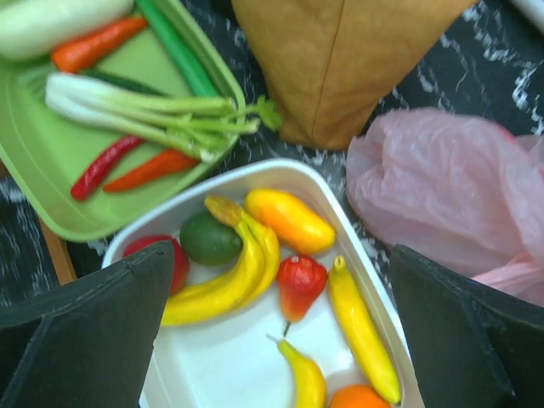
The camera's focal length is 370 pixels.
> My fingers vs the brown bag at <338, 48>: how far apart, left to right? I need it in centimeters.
right by 5.1
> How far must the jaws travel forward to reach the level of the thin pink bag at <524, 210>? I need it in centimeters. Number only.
8.4
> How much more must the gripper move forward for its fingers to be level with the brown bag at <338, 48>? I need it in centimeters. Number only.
24.8
